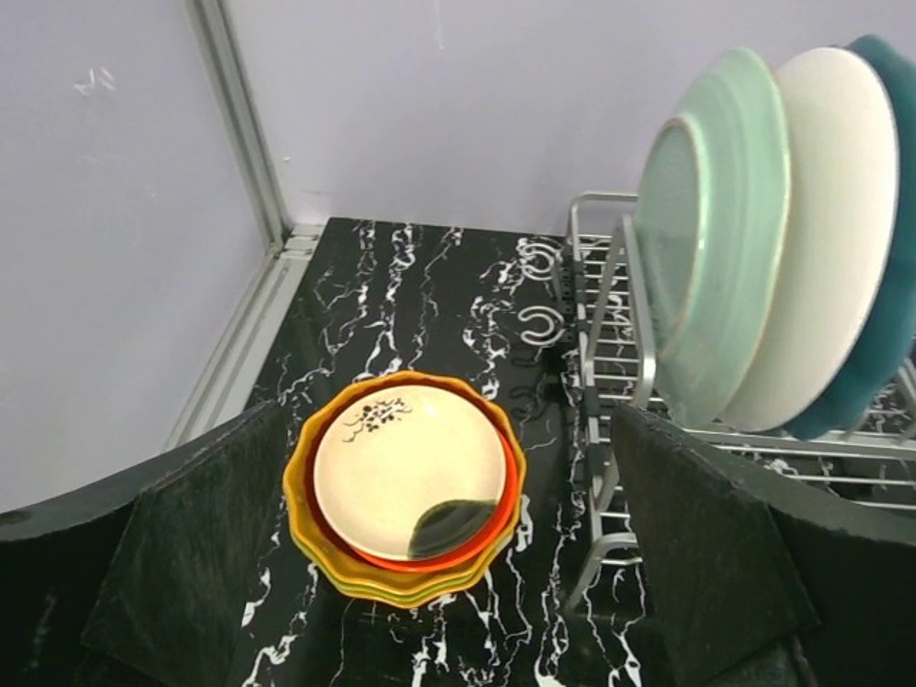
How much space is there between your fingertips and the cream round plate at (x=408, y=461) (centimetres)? About 32.4 cm.
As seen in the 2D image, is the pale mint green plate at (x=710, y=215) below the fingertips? No.
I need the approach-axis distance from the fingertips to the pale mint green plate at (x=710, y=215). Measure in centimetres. About 13.3 cm.
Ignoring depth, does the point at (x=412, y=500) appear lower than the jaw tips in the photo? Yes.
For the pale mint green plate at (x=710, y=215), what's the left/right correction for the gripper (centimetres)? Right: 11.8 cm.
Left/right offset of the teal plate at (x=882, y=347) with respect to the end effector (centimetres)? Right: 17.6 cm.
